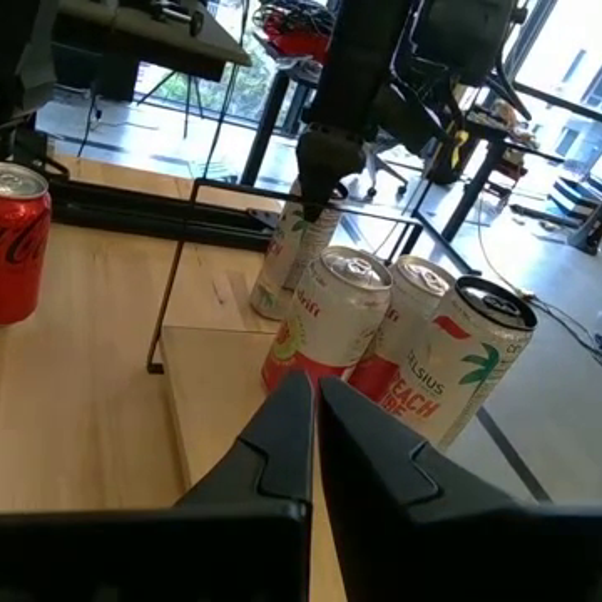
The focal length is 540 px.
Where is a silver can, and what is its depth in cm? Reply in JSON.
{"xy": [462, 357], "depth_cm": 32.2}
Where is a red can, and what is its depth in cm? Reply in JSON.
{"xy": [5, 203], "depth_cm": 38.9}
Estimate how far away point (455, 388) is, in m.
0.33
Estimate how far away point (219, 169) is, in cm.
290.7
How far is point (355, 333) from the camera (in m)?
0.38
